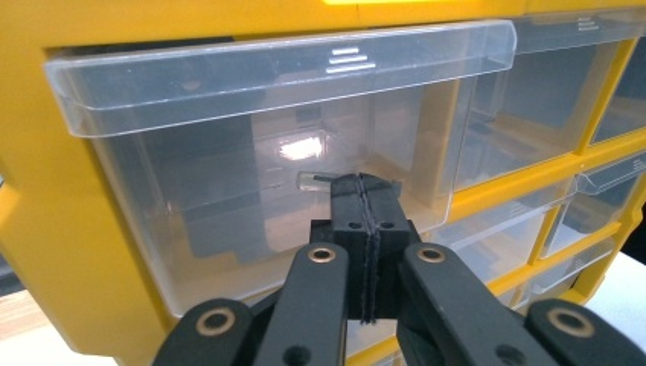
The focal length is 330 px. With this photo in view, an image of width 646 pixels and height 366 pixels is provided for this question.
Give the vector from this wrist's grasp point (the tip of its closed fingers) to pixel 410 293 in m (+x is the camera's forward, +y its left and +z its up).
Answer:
(-0.042, -0.009, -0.016)

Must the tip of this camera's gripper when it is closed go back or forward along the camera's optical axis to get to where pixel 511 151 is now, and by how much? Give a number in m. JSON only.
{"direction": "forward", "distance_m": 0.066}

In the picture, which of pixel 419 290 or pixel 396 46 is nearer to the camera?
pixel 419 290

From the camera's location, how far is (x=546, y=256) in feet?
0.853

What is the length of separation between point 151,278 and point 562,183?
0.226m

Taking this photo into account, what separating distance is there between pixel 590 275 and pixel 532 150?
0.242 m

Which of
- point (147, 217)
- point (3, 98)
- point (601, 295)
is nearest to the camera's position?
point (3, 98)

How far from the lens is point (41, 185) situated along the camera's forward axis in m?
0.072

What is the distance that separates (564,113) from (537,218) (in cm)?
7.8

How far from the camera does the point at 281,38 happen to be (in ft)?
0.265

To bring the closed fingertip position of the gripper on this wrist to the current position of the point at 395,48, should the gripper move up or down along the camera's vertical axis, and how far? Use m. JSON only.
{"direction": "up", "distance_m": 0.046}

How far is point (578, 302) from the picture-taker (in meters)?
0.343

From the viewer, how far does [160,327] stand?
105mm

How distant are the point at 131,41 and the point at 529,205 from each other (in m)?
0.206

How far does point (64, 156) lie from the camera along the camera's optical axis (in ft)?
0.235

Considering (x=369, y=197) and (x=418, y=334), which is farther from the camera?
(x=369, y=197)

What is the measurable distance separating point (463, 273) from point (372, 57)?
0.200ft

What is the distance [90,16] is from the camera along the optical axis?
63 millimetres

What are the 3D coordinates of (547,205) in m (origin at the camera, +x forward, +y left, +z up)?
(0.199, -0.136, -0.013)

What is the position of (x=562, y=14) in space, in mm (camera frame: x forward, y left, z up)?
(128, -93, 66)

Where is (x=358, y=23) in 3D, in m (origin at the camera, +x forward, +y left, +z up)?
(0.089, -0.009, 0.043)

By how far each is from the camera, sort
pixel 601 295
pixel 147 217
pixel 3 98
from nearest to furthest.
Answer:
pixel 3 98 < pixel 147 217 < pixel 601 295

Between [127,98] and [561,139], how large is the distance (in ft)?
0.727

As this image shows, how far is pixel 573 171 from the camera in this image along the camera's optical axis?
205 millimetres

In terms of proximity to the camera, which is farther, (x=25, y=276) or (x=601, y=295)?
(x=601, y=295)

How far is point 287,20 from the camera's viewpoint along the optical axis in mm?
80

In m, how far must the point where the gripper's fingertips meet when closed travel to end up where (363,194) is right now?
0.009
